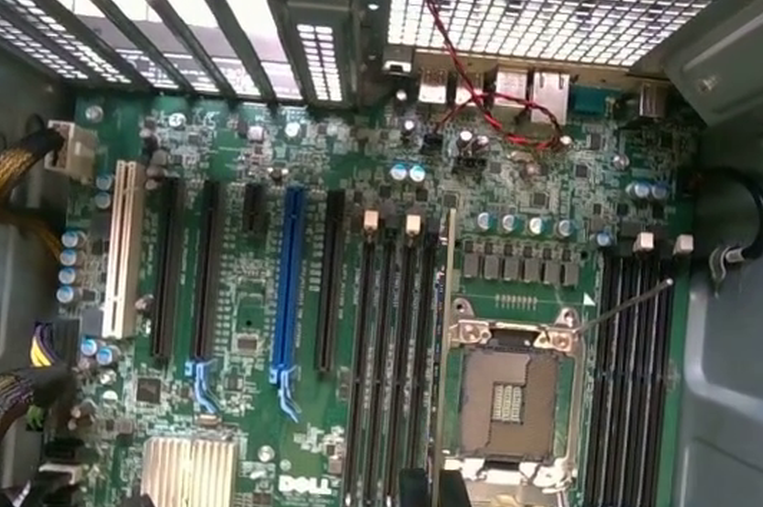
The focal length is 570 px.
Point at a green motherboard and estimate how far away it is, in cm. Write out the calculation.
Location: (296, 348)
Edge pixels: (82, 354), (681, 341)
Size in pixels = √((681 - 82)² + (354 - 341)²) = 599 px
Actual size ≈ 30.8 cm
Distance from the camera = focal length · actual size / size in pixels = 570 · 30.8 / 599 = 29.3 cm
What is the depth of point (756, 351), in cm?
24.8
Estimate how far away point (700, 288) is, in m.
0.293
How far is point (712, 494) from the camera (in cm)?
26.6
